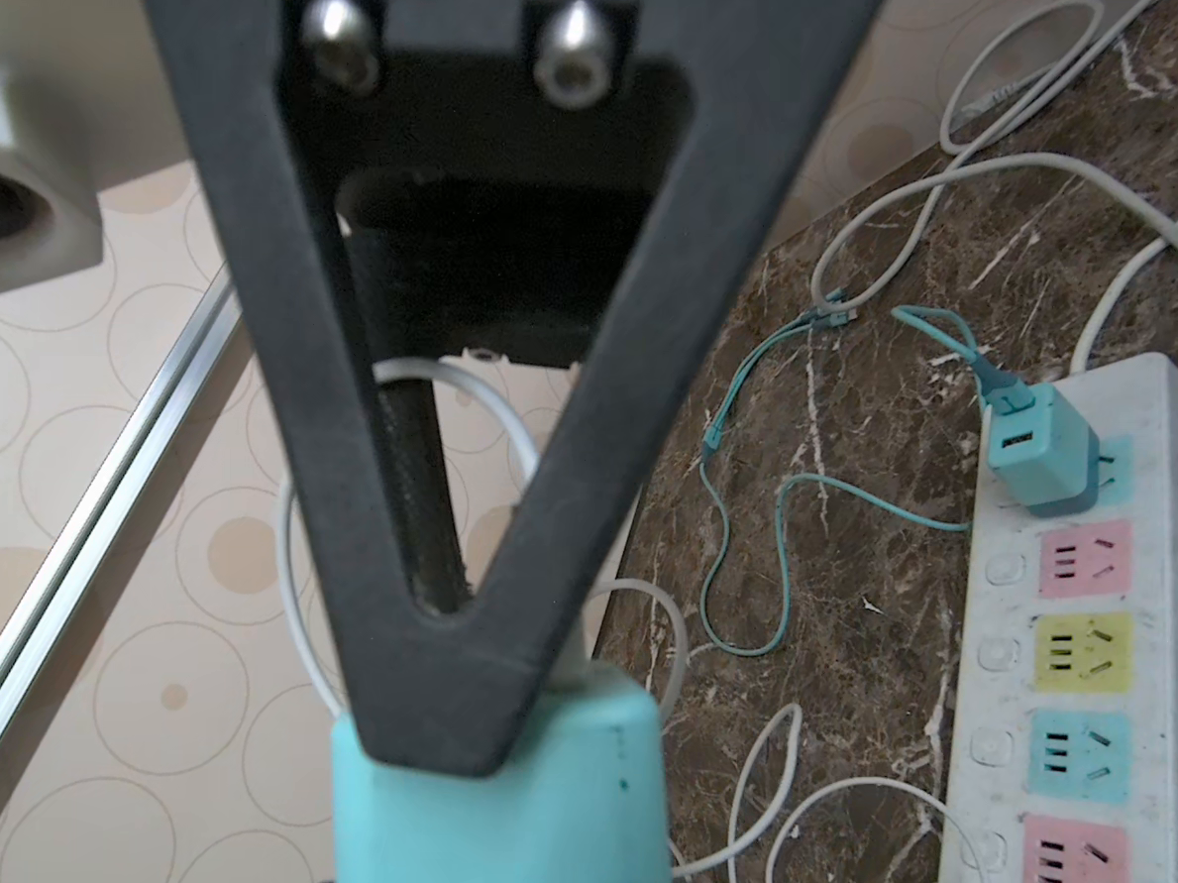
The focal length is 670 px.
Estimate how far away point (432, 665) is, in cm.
6.7
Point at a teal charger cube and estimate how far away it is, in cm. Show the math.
Location: (1046, 453)
Opposite edges: (1009, 487), (1086, 422)
Size in the image = √((1086 - 1009)² + (487 - 422)²) = 101 px
Physical size ≈ 4.4 cm
Depth = focal length · physical size / size in the image = 670 · 4.4 / 101 = 29.2 cm
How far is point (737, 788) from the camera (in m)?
0.434
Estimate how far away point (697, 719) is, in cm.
48.9
